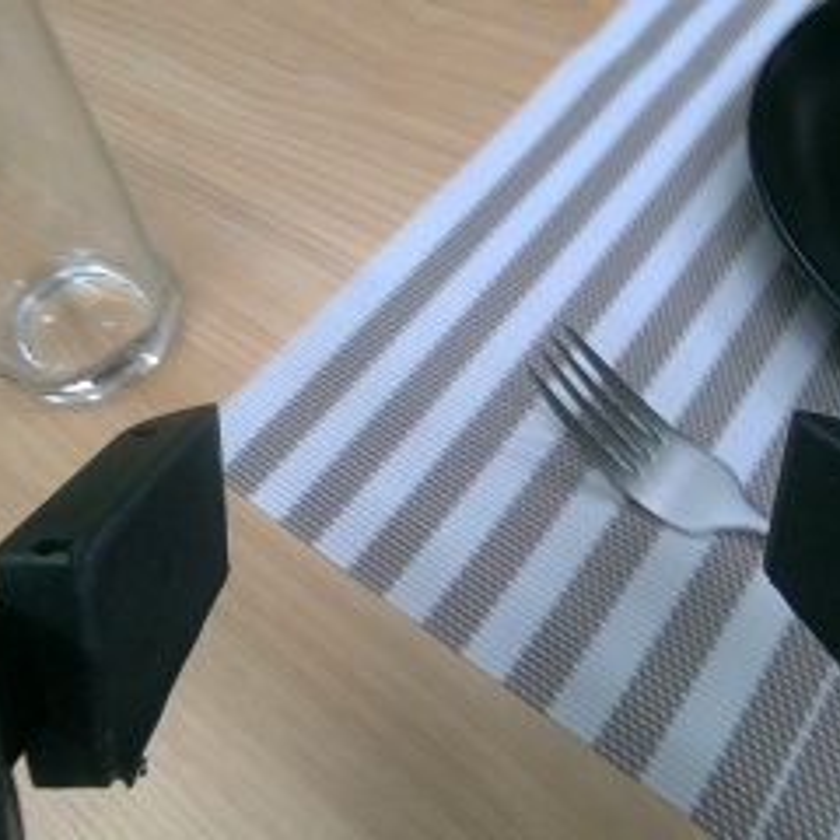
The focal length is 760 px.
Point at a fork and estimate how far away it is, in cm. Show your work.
Position in the image: (645, 453)
Edges: (541, 361), (732, 530)
Apparent size = √((732 - 541)² + (530 - 361)²) = 255 px
Actual size ≈ 6.7 cm
Depth = focal length · actual size / apparent size = 760 · 6.7 / 255 = 20.0 cm
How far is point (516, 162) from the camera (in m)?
0.259
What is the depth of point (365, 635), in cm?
17.8
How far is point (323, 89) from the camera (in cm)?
28.9
